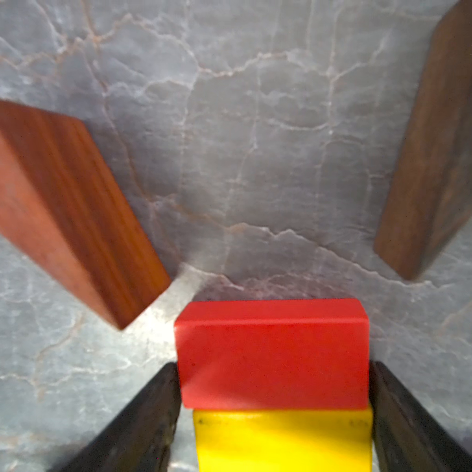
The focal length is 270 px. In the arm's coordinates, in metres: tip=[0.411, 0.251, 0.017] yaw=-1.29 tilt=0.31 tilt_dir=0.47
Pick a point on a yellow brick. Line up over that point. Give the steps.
Yellow brick: pixel (283, 441)
Where the gripper would land: (270, 382)
Error right in the picture ≈ 0.005 m
Error up in the picture ≈ -0.010 m
Picture right, in the arm's axes = (cos(yaw), sin(yaw)) = (cos(-1.29), sin(-1.29)) = (0.277, -0.961)
Picture up, in the arm's axes = (-sin(yaw), cos(yaw)) = (0.961, 0.277)
Move = error right · picture right + error up · picture up = 0.005 · (0.277, -0.961) + (-0.010) · (0.961, 0.277) = (-0.008, -0.008) m
New position = tip + move = (0.411, 0.251) + (-0.008, -0.008) = (0.403, 0.243) m
Distance to move = √((-0.008)² + (-0.008)²) = 0.011 m
Already lined up (within 0.02 m)? 0.011 < 0.02, so yes
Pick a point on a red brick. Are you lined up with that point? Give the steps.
Red brick: pixel (271, 351)
Where the gripper would land: (270, 382)
Error right in the picture ≈ 0.001 m
Error up in the picture ≈ 0.019 m
Picture right, in the arm's axes = (cos(yaw), sin(yaw)) = (cos(-1.29), sin(-1.29)) = (0.277, -0.961)
Picture up, in the arm's axes = (-sin(yaw), cos(yaw)) = (0.961, 0.277)
Move = error right · picture right + error up · picture up = 0.001 · (0.277, -0.961) + 0.019 · (0.961, 0.277) = (0.019, 0.004) m
New position = tip + move = (0.411, 0.251) + (0.019, 0.004) = (0.430, 0.255) m
Distance to move = √(0.019² + 0.004²) = 0.019 m
Lined up (within 0.02 m)? 0.019 < 0.02, so yes
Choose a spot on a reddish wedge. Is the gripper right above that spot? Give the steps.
Reddish wedge: pixel (42, 204)
Where the gripper would land: (270, 382)
Error right in the picture ≈ -0.053 m
Error up in the picture ≈ 0.061 m
Picture right, in the arm's axes = (cos(yaw), sin(yaw)) = (cos(-1.29), sin(-1.29)) = (0.277, -0.961)
Picture up, in the arm's axes = (-sin(yaw), cos(yaw)) = (0.961, 0.277)
Move = error right · picture right + error up · picture up = -0.053 · (0.277, -0.961) + 0.061 · (0.961, 0.277) = (0.044, 0.068) m
New position = tip + move = (0.411, 0.251) + (0.044, 0.068) = (0.455, 0.319) m
Distance to move = √(0.044² + 0.068²) = 0.081 m
Lined up (within 0.02 m)? 0.081 ≥ 0.02, so no
